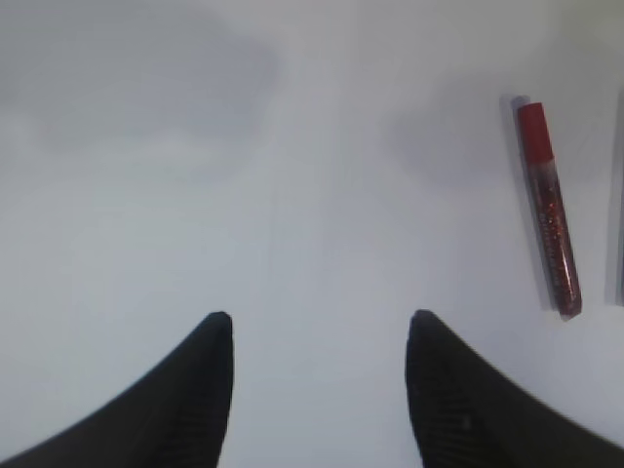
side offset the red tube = right: 0.12 m
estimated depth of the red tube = 0.27 m
